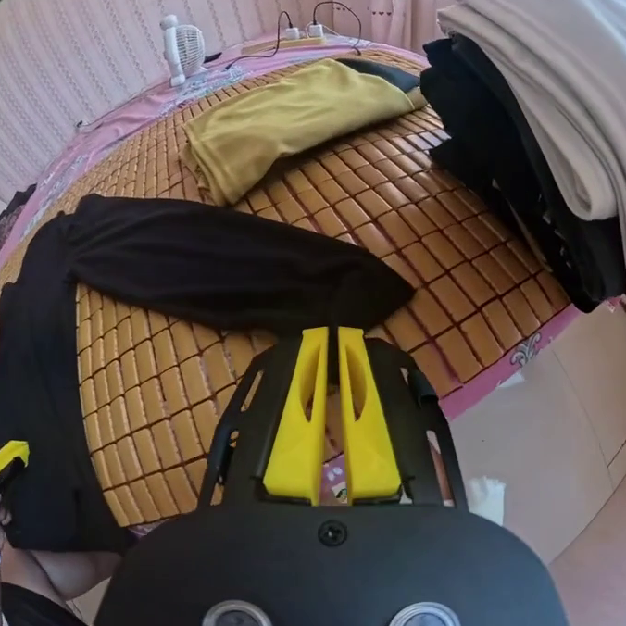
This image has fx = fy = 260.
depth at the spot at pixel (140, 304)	0.239 m
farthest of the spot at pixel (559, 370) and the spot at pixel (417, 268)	The spot at pixel (559, 370)
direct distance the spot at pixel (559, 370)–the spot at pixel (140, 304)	1.029 m
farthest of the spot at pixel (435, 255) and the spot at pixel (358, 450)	The spot at pixel (435, 255)
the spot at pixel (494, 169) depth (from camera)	0.156 m
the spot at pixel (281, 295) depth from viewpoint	0.207 m
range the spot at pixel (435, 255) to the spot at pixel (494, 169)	0.089 m
